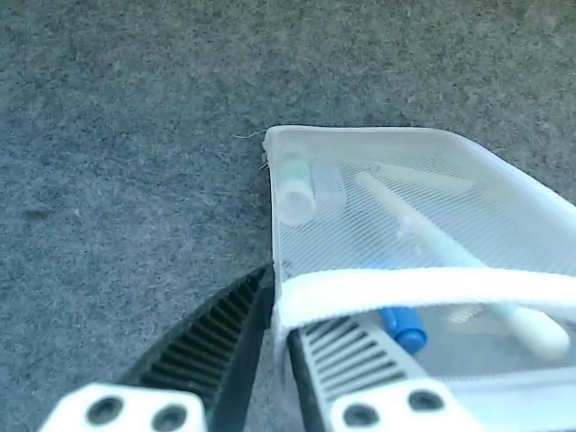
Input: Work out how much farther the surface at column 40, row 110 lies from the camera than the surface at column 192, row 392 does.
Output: 21.6 centimetres
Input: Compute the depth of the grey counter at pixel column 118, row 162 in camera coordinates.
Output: 29.1 centimetres
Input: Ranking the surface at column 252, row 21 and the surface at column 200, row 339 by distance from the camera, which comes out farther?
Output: the surface at column 252, row 21
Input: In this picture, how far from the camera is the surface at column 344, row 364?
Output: 9.2 centimetres
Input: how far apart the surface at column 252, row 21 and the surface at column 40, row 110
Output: 17.0 centimetres
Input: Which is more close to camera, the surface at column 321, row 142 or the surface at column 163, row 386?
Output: the surface at column 163, row 386
